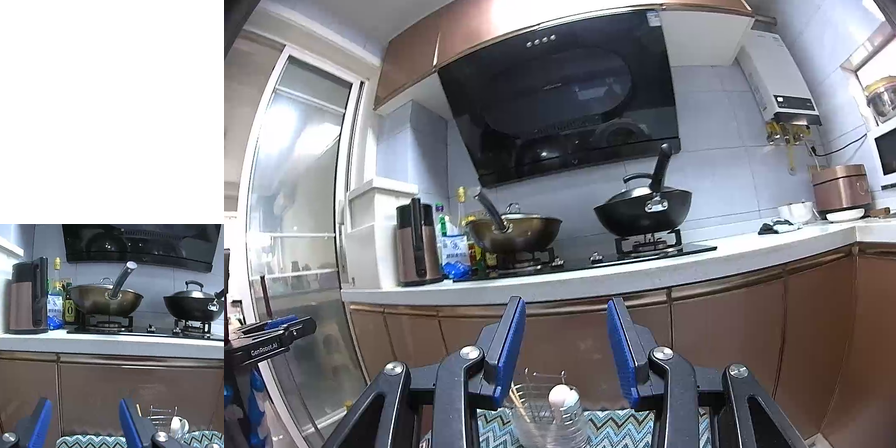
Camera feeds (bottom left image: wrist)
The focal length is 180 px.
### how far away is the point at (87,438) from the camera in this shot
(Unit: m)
About 0.544 m from the camera.

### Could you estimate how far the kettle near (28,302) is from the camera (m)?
Somewhere near 0.560 m.

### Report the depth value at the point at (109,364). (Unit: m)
Roughly 0.537 m from the viewpoint.

